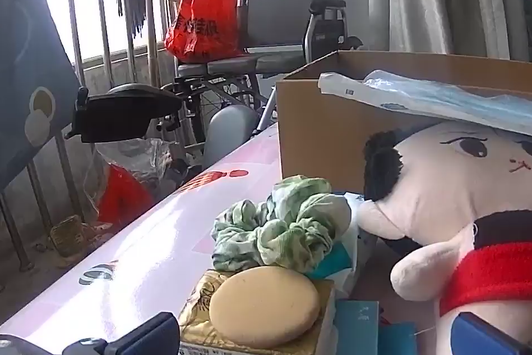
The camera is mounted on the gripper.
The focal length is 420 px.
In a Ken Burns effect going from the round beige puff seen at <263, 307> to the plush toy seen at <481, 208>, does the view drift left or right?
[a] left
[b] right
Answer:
b
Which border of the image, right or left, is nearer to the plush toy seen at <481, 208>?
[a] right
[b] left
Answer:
a
